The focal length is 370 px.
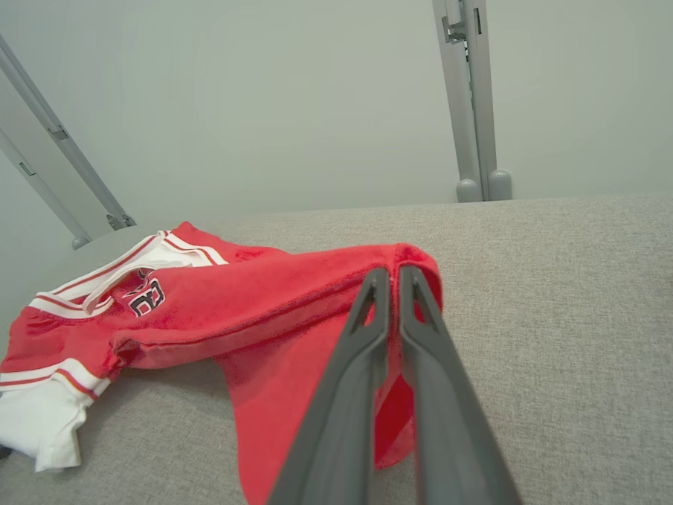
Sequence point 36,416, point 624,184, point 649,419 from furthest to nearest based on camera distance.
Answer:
point 624,184
point 36,416
point 649,419

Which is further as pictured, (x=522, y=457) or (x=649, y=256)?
(x=649, y=256)

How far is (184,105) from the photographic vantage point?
76.3 cm

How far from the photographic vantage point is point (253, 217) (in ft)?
1.551

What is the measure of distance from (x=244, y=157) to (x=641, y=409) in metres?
0.773

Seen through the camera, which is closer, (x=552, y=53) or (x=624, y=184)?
(x=552, y=53)

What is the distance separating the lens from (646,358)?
6.43 inches

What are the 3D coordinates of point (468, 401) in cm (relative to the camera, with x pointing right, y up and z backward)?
(2.3, -2.6, -6.1)

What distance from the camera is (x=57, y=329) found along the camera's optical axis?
1.094ft

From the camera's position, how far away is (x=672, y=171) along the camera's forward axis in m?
0.500

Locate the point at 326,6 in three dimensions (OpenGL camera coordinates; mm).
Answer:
(-16, 372, -546)

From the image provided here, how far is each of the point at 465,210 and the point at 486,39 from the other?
0.324 meters

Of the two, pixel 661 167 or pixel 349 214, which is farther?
pixel 661 167

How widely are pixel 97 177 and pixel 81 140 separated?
0.101 metres

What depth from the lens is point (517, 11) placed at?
0.463 m

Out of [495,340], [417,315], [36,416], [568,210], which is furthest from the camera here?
[568,210]

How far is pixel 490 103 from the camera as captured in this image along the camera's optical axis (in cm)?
54.9

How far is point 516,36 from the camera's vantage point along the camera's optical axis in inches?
19.00

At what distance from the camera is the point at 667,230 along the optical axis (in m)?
0.229

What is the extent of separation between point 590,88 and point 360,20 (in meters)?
0.354

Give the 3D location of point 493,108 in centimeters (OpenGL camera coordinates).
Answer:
(24.9, 23.0, -55.4)

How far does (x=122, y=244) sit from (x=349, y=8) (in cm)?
47.2
